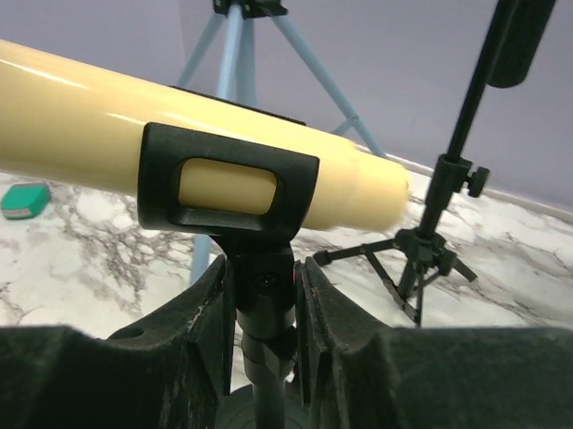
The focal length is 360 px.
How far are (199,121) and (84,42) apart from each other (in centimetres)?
67.1

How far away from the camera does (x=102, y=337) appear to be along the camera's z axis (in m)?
0.311

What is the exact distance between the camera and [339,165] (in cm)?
9.6

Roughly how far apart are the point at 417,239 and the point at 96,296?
297mm

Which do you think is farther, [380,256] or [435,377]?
[380,256]

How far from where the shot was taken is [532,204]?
0.509 meters

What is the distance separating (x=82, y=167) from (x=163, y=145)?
0.022 m

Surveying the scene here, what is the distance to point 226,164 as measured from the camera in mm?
86

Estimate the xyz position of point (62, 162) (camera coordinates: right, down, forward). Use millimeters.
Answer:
(-52, -12, 84)

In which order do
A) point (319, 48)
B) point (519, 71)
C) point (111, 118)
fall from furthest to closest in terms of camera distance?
point (319, 48)
point (519, 71)
point (111, 118)

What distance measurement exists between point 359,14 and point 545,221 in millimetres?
394

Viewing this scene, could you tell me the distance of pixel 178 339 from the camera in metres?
0.068

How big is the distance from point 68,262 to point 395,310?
13.35 inches

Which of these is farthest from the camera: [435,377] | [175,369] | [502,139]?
[502,139]

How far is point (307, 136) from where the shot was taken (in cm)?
9.6

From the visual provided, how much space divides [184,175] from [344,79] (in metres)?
0.581

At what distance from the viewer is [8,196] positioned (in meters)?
0.440

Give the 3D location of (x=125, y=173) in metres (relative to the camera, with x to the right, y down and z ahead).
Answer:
(-0.037, -0.009, 0.083)

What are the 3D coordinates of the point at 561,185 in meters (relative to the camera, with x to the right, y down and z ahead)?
(0.378, -0.040, 0.495)

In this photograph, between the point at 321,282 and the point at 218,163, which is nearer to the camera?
the point at 218,163

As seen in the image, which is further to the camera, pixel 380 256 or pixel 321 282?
pixel 380 256

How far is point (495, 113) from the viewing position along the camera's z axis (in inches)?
19.77

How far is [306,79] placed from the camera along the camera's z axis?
65.1cm
